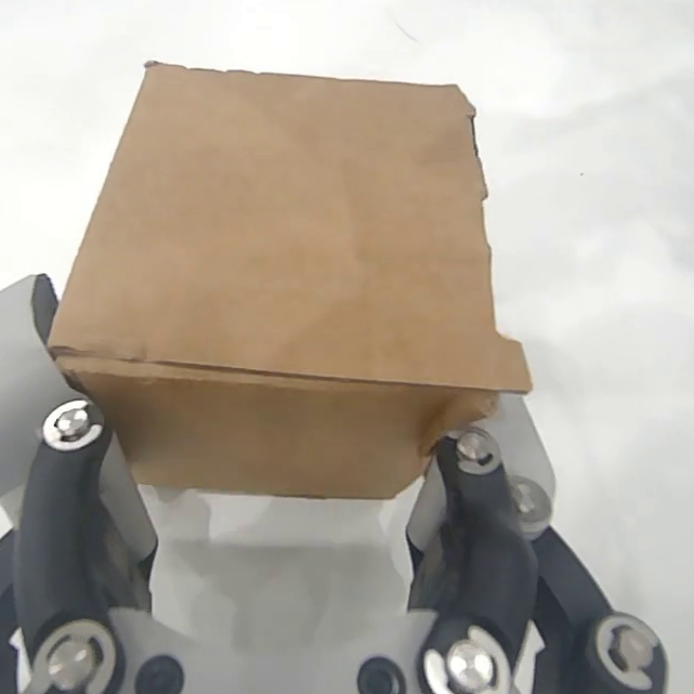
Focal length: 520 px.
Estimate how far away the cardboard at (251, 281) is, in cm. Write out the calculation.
True span ≈ 7.7 cm
Endpoints: (71, 268), (491, 299)
Span in the image = √((491 - 71)² + (299 - 268)²) = 421 px
Distance = focal length · true span / span in the image = 520 · 7.7 / 421 = 9.5 cm
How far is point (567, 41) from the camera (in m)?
0.279
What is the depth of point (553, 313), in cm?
18.9
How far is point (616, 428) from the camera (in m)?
0.167
